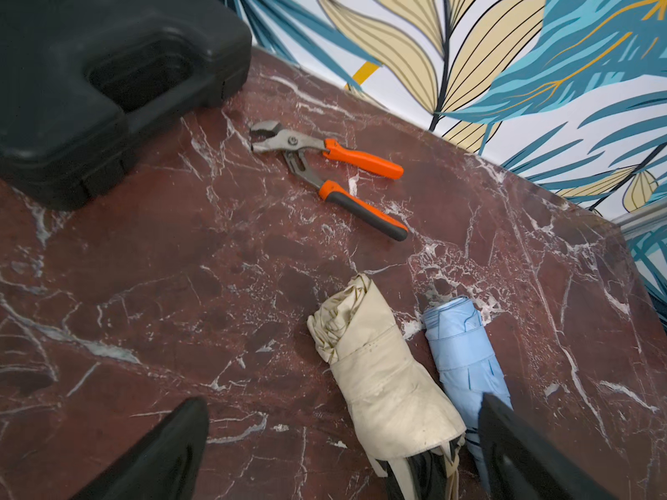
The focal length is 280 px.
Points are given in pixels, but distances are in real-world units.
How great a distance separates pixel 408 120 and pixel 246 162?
0.30m

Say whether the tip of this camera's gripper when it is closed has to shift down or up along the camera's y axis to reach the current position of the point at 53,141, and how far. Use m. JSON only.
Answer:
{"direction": "up", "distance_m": 0.113}

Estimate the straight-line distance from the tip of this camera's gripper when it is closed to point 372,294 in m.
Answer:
0.14

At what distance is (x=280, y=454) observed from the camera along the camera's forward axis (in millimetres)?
209

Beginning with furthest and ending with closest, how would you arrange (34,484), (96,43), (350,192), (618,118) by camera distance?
(618,118) → (350,192) → (96,43) → (34,484)

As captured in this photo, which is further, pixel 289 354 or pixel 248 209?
pixel 248 209

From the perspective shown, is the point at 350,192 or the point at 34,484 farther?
the point at 350,192

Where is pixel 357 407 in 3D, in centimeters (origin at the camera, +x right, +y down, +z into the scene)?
(1.8, 10.9, 20.7)

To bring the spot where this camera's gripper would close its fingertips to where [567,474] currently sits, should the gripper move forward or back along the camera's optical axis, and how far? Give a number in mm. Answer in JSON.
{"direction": "back", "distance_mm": 35}

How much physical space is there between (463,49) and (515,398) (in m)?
0.43

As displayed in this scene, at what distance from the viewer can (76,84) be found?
0.630 feet

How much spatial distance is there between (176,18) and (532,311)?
1.678 ft

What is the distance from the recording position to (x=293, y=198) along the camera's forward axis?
11.89 inches

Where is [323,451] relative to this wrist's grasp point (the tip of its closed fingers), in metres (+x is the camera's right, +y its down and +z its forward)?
(-0.010, 0.098, 0.125)

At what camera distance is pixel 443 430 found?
0.20 metres

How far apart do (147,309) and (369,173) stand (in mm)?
274

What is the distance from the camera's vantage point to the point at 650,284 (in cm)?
57.8

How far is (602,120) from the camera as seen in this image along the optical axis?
446 millimetres

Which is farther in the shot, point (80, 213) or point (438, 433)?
point (80, 213)

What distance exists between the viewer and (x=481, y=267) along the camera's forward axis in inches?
14.81

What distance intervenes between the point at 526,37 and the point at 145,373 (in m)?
0.55

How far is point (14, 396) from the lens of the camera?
171 mm

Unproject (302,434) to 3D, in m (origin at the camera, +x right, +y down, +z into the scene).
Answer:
(-0.024, 0.134, 0.219)

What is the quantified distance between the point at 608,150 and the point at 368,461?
626mm

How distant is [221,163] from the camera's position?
286 millimetres

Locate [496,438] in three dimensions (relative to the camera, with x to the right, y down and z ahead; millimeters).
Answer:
(49, 53, 82)

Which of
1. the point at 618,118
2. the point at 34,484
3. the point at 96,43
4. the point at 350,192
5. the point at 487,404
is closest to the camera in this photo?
the point at 487,404
